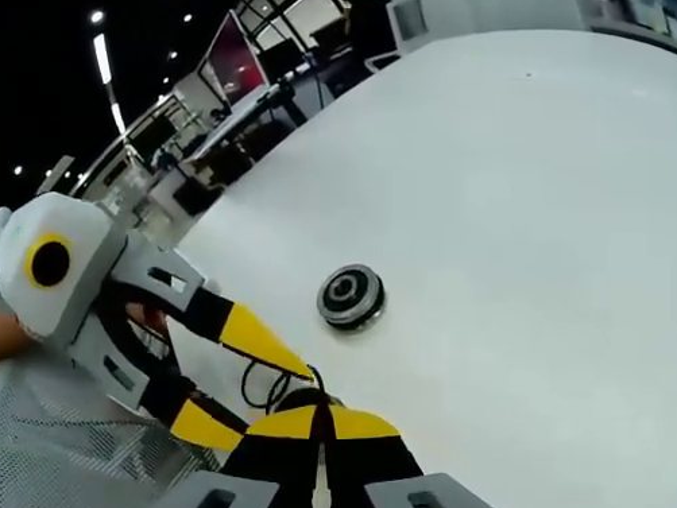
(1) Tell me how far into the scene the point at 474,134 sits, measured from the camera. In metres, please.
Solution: 0.250 m
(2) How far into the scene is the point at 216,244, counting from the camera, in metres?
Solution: 0.388 m
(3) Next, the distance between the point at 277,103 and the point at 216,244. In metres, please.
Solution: 0.388 m
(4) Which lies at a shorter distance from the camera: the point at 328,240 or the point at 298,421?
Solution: the point at 298,421
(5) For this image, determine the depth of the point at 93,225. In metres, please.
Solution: 0.096 m
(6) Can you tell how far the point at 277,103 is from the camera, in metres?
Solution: 0.581 m
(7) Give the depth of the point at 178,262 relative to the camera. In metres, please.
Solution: 0.133 m
